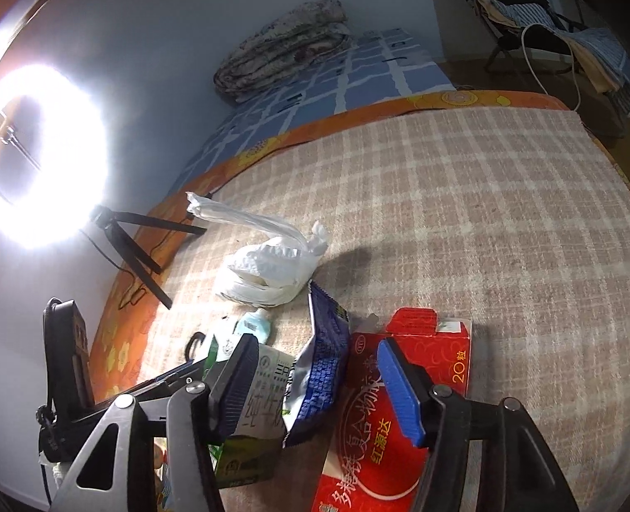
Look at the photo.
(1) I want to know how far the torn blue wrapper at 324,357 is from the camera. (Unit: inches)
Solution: Its depth is about 5.2 in.
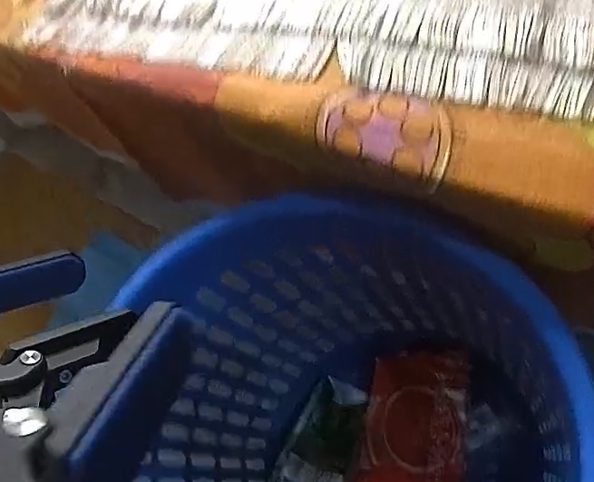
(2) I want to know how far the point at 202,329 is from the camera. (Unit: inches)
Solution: Its depth is about 12.9 in.
